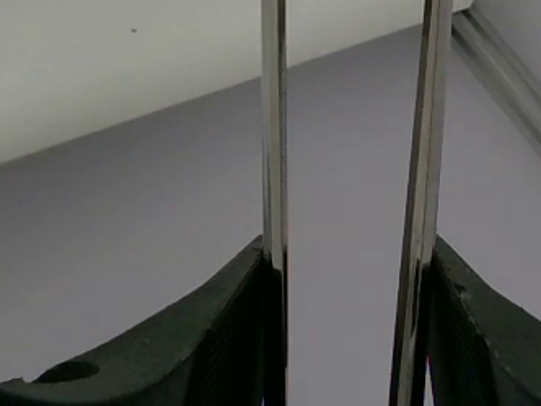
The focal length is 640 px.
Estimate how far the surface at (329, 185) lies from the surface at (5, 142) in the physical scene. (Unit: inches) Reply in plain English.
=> Approximately 8.4 inches.
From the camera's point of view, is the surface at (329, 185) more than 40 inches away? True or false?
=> false
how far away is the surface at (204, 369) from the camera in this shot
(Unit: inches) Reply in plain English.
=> Maybe 3.0 inches.
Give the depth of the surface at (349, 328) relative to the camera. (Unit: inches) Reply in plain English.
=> 16.8 inches.
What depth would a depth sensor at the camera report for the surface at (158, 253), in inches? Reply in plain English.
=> It's 16.9 inches away.
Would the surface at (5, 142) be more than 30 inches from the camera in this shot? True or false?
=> false
